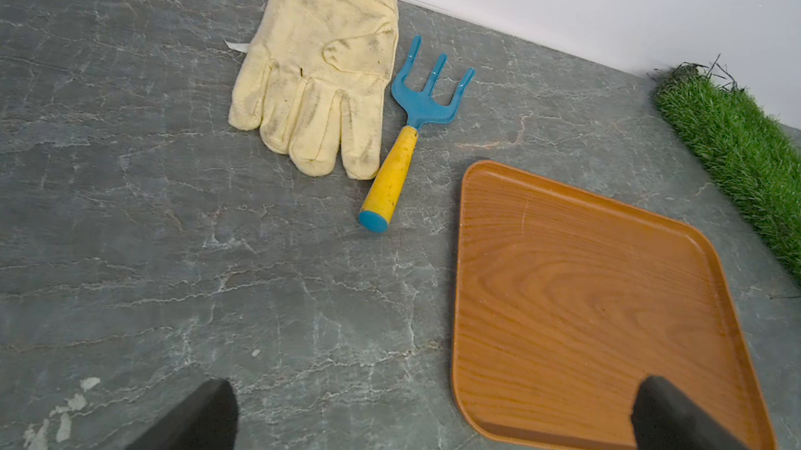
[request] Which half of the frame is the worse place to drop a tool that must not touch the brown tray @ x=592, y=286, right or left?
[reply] right
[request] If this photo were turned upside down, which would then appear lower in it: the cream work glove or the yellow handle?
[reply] the cream work glove
